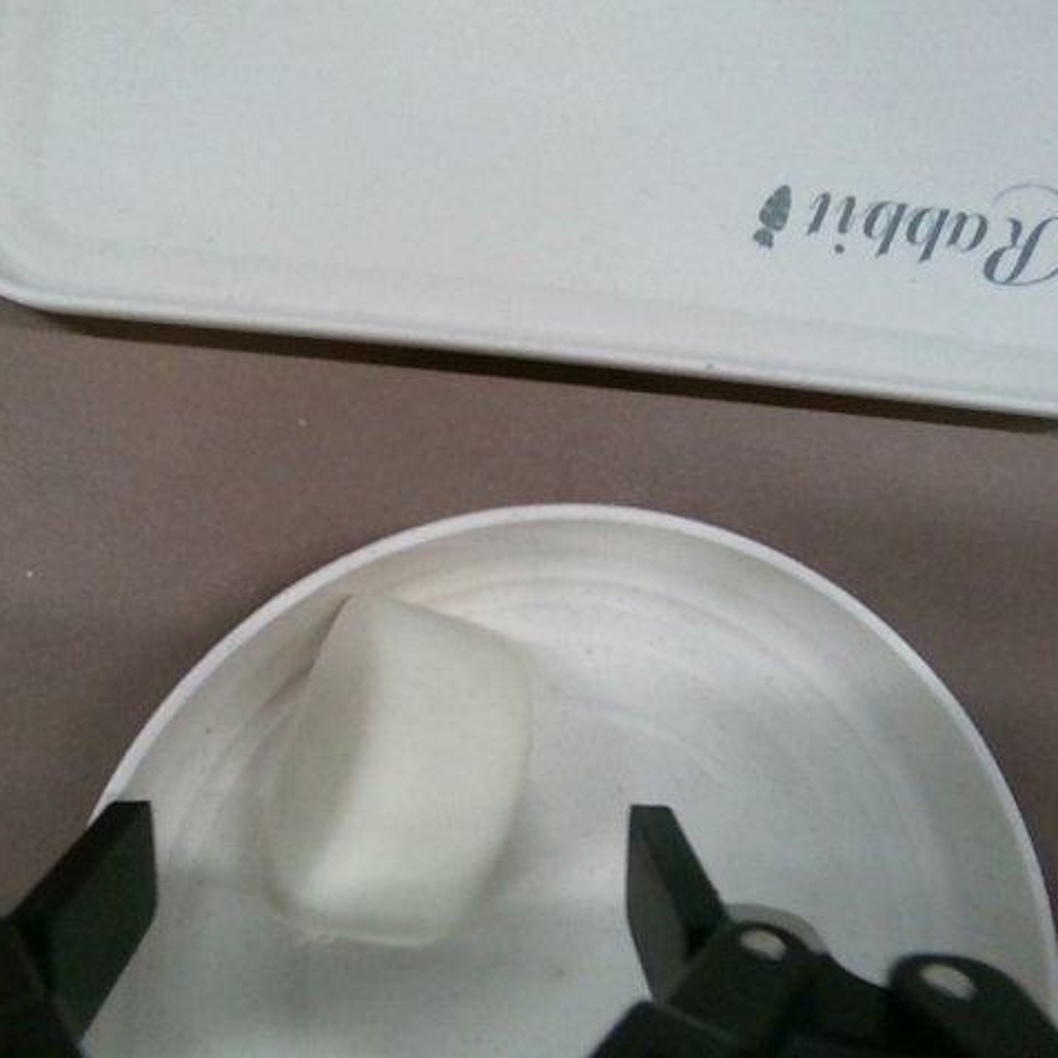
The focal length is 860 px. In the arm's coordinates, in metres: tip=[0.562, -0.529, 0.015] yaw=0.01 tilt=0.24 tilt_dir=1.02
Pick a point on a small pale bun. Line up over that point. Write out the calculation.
Small pale bun: at (400, 772)
Going straight down, the gripper lands at: (389, 860)
Gap right in the image ≈ 0.000 m
Gap up in the image ≈ 0.021 m
Image right, in the arm's axes = (cos(yaw), sin(yaw)) = (cos(0.01), sin(0.01)) = (1.000, 0.010)
Image up, in the arm's axes = (-sin(yaw), cos(yaw)) = (-0.010, 1.000)
Move = gap right · image right + gap up · image up = 0.000 · (1.000, 0.010) + 0.021 · (-0.010, 1.000) = (0.000, 0.021) m
Goal = tip + move = (0.562, -0.529) + (0.000, 0.021) = (0.562, -0.508) m
Distance to move = √(0.000² + 0.021²) = 0.021 m
Already lined up (within 0.02 m)? 0.021 ≥ 0.02, so no
